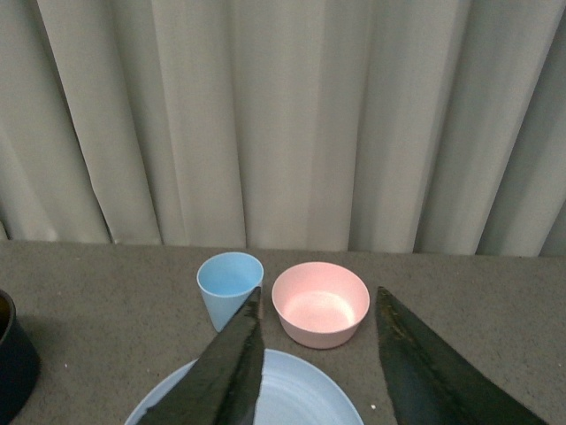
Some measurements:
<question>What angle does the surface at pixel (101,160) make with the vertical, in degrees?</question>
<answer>7</answer>
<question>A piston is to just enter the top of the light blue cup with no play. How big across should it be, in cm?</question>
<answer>7</answer>
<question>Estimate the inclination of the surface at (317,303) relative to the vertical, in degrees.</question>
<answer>84</answer>
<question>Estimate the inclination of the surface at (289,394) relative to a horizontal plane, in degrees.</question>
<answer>22</answer>
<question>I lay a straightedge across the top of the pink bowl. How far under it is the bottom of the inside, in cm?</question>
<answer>4</answer>
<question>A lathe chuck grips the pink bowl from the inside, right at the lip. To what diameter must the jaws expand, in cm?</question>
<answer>11</answer>
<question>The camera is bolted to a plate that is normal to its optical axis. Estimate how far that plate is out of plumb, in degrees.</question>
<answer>31</answer>
